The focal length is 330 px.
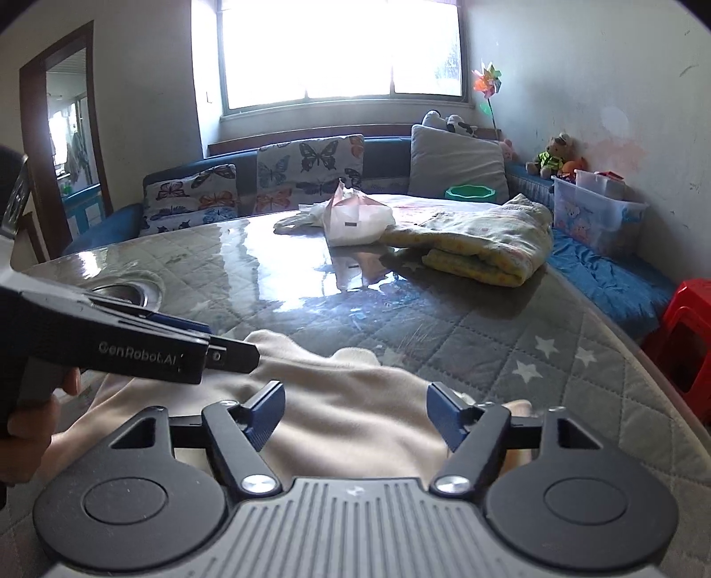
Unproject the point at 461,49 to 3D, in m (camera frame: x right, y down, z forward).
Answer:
(0.936, -2.280, 2.126)

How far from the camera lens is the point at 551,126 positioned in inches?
58.57

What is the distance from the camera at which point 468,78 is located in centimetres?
227.1

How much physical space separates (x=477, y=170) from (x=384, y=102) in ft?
3.716

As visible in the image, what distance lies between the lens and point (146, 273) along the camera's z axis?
0.417 m

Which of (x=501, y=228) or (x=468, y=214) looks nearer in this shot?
(x=501, y=228)

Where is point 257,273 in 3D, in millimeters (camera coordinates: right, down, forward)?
(-117, -42, 382)

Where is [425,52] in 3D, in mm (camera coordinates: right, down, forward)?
(604, -2230, 2191)

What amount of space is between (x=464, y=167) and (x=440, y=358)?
5.923 feet

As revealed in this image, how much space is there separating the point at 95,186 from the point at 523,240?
13.340 feet

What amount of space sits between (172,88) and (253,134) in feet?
2.687

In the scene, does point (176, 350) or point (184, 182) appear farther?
point (184, 182)

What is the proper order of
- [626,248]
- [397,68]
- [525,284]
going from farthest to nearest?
[397,68] > [626,248] > [525,284]

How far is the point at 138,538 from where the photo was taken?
0.111ft

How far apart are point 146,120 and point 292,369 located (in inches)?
90.48

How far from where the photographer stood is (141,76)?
1401 millimetres

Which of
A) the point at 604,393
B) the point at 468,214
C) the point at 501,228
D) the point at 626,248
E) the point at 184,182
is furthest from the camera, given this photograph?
the point at 184,182

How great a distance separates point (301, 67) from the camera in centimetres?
217.9

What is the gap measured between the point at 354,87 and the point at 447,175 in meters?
1.348

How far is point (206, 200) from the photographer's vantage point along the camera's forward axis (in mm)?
1688

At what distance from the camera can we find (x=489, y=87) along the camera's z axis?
169.5cm

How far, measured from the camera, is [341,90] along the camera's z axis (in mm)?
2322
